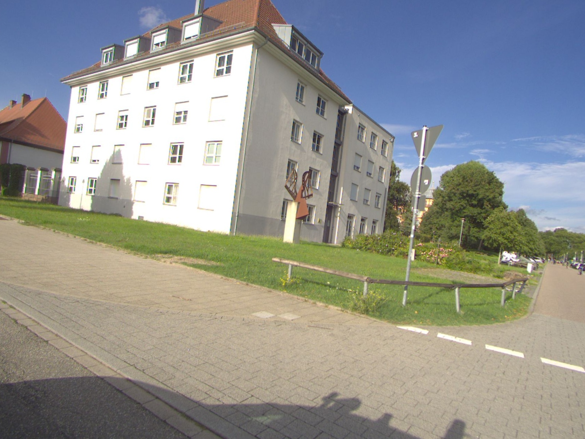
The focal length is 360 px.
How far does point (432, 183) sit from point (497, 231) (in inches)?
1308

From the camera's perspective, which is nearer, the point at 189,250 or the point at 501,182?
the point at 189,250

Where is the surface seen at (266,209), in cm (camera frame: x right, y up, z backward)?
(-170, 63, -2381)

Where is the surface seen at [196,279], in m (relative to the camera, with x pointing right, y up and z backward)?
(-2.16, -1.30, -8.17)

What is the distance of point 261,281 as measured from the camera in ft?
27.1

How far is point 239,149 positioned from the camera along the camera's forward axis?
21.5 metres

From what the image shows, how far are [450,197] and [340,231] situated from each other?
156ft

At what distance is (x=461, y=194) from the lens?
223 feet

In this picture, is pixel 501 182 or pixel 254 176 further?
pixel 501 182

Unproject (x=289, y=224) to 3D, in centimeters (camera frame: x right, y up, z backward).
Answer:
(-19, -31, -2131)

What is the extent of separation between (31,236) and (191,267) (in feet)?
22.8

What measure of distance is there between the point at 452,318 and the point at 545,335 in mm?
1693

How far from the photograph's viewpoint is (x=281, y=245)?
62.2ft

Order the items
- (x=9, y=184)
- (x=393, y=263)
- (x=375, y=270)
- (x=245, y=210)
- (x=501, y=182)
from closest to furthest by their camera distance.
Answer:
(x=375, y=270) < (x=393, y=263) < (x=245, y=210) < (x=9, y=184) < (x=501, y=182)

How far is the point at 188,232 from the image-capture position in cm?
1925

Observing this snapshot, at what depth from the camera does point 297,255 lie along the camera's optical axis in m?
15.5

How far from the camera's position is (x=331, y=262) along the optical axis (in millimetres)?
14838

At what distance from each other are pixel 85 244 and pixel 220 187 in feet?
36.0

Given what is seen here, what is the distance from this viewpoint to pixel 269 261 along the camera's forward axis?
1200cm

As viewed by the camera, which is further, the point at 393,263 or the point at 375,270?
the point at 393,263

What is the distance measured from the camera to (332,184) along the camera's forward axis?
32.2 m

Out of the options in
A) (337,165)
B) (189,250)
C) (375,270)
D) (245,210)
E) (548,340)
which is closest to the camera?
(548,340)

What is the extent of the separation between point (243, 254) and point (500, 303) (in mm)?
8058
